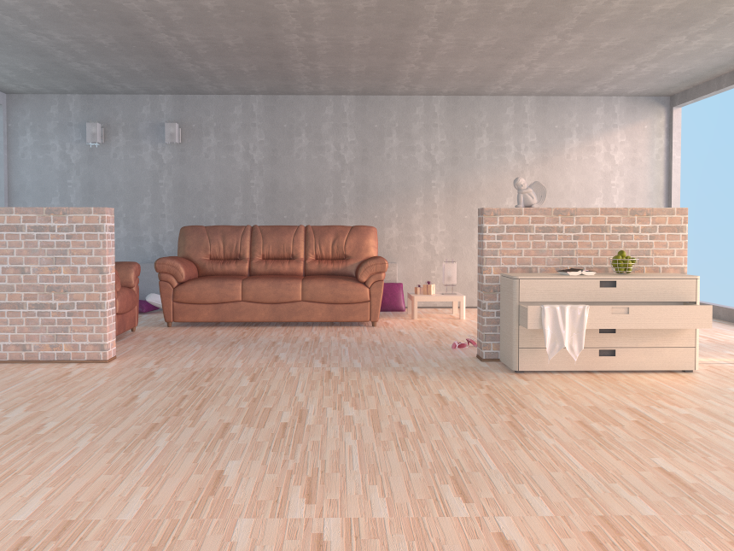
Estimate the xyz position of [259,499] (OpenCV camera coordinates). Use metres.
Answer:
(-0.36, 0.74, 2.53)

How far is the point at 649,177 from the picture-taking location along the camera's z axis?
8897mm

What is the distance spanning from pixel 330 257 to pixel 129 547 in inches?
226

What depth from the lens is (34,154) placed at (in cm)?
860

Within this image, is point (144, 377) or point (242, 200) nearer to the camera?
point (144, 377)

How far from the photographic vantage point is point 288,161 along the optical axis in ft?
28.6

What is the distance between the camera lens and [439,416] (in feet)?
12.1

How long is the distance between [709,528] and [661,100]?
751cm

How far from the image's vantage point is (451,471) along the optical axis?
9.31 feet

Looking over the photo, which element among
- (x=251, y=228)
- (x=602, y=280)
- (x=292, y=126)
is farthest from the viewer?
(x=292, y=126)

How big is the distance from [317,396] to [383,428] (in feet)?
2.42

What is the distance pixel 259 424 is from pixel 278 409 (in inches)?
12.2

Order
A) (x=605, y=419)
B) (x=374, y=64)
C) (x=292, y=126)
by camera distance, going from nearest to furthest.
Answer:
(x=605, y=419) < (x=374, y=64) < (x=292, y=126)

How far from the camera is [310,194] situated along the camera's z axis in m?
8.75

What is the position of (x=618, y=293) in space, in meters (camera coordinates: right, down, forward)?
(1.58, 0.11, 4.78)

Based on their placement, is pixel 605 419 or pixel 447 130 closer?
pixel 605 419

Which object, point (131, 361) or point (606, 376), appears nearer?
point (606, 376)

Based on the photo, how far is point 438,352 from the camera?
5.63m

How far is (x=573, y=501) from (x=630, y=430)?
104cm

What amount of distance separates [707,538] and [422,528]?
32.3 inches

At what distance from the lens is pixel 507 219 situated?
5.19 meters

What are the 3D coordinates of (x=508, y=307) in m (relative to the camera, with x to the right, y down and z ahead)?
(0.91, 0.21, 4.92)

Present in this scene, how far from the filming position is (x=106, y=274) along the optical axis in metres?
5.10
